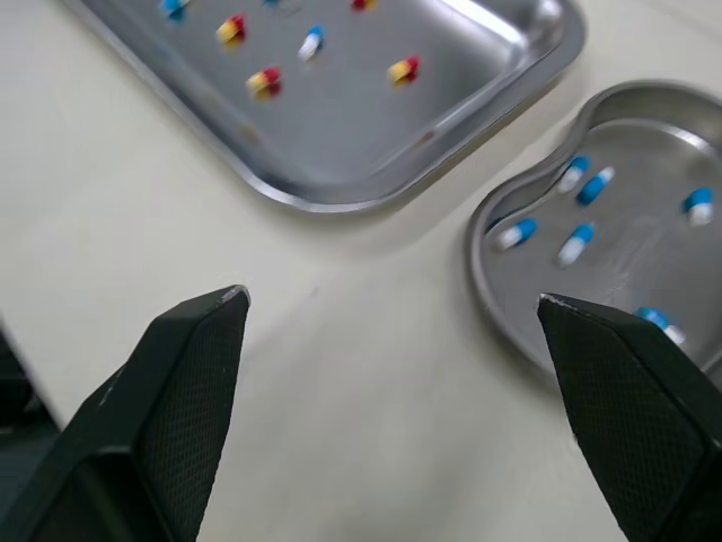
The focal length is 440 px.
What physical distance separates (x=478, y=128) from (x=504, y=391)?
0.112 metres

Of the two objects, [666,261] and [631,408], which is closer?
[631,408]

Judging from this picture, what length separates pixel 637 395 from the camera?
6.8 centimetres

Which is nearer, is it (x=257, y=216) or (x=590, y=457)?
(x=590, y=457)

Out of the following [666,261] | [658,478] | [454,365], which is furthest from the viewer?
[666,261]

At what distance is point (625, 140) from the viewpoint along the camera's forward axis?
0.220m

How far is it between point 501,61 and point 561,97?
39 mm

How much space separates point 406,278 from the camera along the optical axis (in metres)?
0.188

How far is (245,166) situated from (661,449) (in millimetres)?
165

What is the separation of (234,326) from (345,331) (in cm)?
9.0

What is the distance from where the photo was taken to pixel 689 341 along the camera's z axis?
17.7 centimetres

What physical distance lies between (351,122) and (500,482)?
17.6 centimetres

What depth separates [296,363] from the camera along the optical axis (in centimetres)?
17.2

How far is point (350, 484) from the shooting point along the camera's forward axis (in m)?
0.153

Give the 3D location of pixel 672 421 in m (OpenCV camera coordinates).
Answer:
(0.044, 0.021, 0.061)

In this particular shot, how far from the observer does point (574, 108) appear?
0.764 feet

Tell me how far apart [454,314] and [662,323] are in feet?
0.282

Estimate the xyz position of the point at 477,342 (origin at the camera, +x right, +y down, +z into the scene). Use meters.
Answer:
(0.047, 0.028, 0.177)

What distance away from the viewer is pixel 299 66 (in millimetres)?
243

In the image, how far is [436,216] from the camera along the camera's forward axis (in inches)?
7.93

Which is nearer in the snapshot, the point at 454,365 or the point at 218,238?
the point at 454,365

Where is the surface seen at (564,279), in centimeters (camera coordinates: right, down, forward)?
(8.8, 0.2, 18.9)

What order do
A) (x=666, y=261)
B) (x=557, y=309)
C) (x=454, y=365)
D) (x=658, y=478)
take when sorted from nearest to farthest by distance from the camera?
(x=658, y=478) → (x=557, y=309) → (x=454, y=365) → (x=666, y=261)
